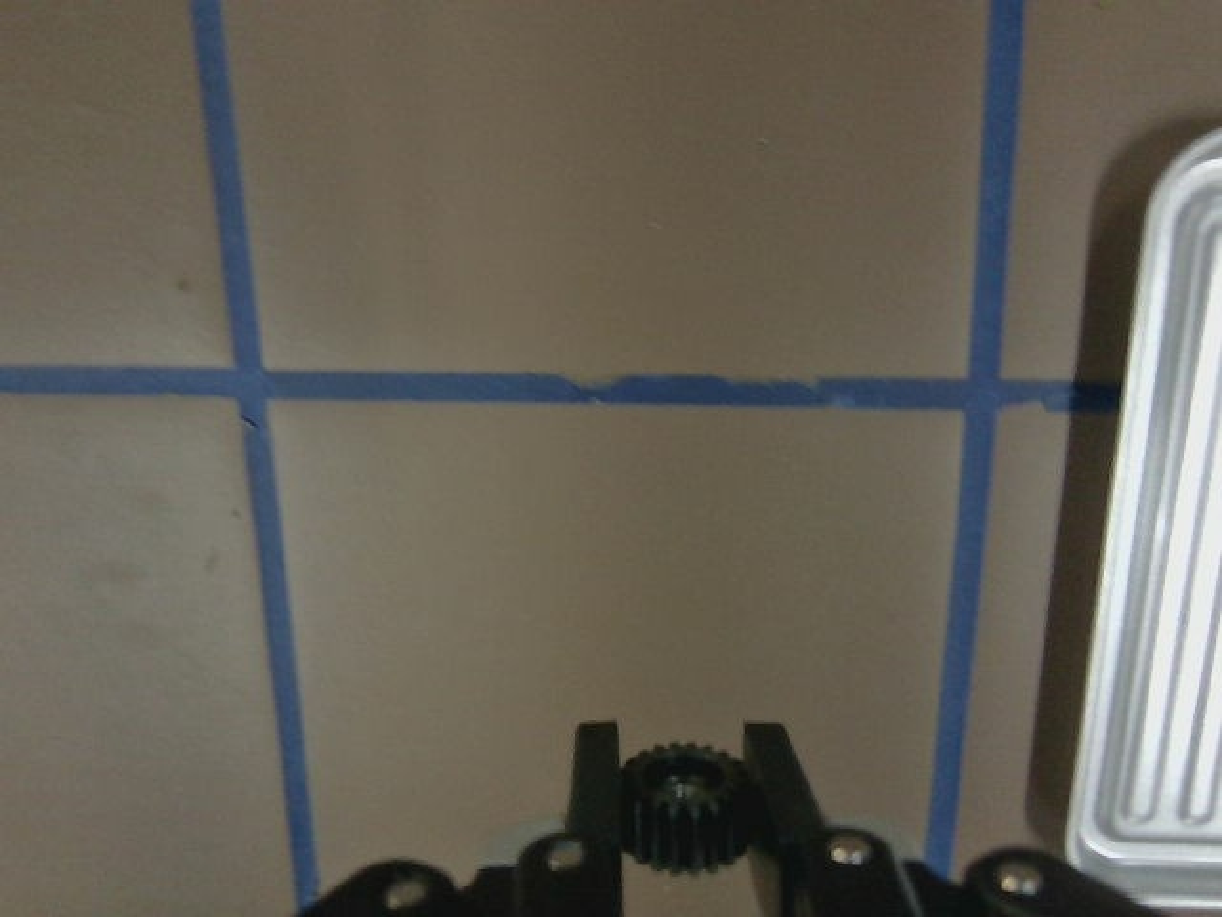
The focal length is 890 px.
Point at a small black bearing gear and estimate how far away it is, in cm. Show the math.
Pixel: (684, 822)
Edges: (623, 808), (749, 808)
Apparent size = 749 - 623 = 126 px
Actual size ~ 1.8 cm
Depth = focal length * actual size / apparent size = 890 * 1.8 / 126 = 12.7 cm
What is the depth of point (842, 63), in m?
0.26
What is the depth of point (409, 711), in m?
0.33
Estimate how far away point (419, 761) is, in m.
0.33
